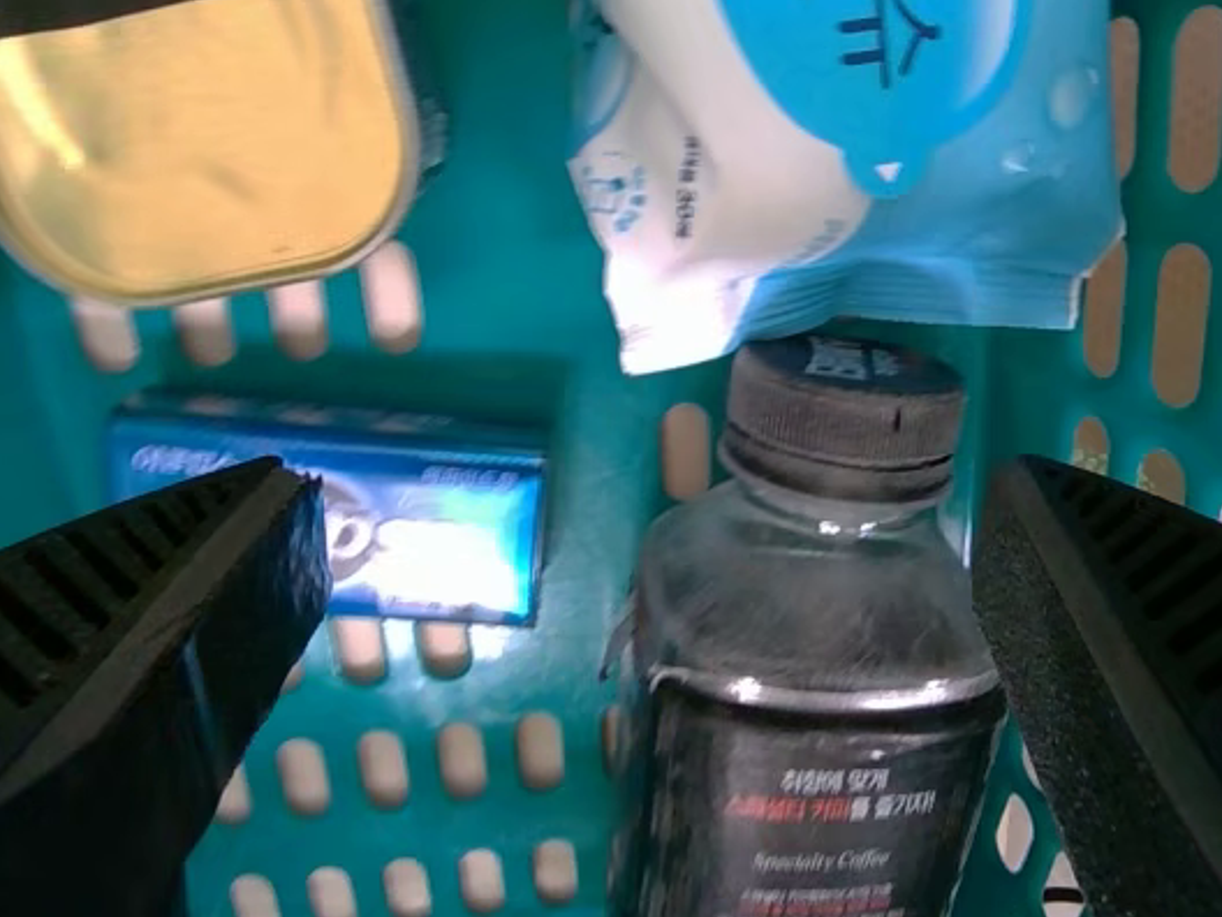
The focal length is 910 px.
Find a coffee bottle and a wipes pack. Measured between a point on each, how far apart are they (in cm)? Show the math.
Coffee bottle: at (811, 774), depth ≈ 14.0 cm
Wipes pack: at (945, 221), depth ≈ 13.7 cm
Gap across the image ≈ 8.8 cm
Depth gap = 14.0 - 13.7 = 0.3 cm
Total distance = √(gap across the image² + depth gap²) = √(8.8² + 0.3²) = 8.8 cm
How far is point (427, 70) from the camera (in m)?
0.148
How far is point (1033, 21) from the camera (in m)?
0.122
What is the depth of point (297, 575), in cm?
10.7
